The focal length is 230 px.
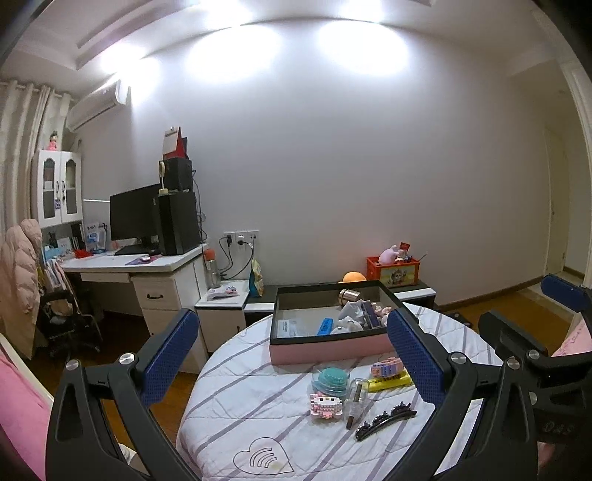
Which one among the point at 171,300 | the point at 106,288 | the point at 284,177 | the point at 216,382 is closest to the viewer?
the point at 216,382

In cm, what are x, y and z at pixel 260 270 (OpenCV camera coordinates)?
(-20.5, 18.4, 156.5)

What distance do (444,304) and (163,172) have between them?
232.5 cm

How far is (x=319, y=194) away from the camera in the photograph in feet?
4.791

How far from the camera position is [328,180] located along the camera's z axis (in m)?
1.443

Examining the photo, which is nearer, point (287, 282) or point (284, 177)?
point (284, 177)

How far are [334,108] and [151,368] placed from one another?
64.85 inches

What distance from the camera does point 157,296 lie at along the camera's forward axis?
41.16 inches

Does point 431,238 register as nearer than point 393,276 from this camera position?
No

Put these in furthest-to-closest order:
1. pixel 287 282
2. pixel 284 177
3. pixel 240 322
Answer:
pixel 287 282, pixel 284 177, pixel 240 322

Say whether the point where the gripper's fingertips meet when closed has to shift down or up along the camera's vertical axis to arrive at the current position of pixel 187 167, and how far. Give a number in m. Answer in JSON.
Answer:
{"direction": "up", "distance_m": 0.518}

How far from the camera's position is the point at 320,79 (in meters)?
1.304

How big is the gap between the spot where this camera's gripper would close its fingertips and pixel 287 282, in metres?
1.464

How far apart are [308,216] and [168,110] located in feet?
4.467

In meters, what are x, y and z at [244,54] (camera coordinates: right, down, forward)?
(-0.353, -1.441, 1.264)

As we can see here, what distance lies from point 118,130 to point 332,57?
1.861 m

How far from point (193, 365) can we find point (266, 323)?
98.8 cm

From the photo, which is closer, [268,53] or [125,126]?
[268,53]

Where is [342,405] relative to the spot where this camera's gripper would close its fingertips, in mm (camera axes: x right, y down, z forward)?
(71, 185, 118)

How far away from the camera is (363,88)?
4.285 feet

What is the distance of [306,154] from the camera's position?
1.415 metres

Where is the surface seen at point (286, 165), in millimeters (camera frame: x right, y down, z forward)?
(-23, -506, 1431)

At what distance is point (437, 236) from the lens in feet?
4.899

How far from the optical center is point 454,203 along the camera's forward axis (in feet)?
4.729

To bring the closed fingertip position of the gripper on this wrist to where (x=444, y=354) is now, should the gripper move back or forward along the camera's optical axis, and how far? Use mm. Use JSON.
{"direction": "back", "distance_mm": 67}

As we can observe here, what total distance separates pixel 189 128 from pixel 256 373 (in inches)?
64.29

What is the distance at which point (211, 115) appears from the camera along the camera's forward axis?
137.0cm
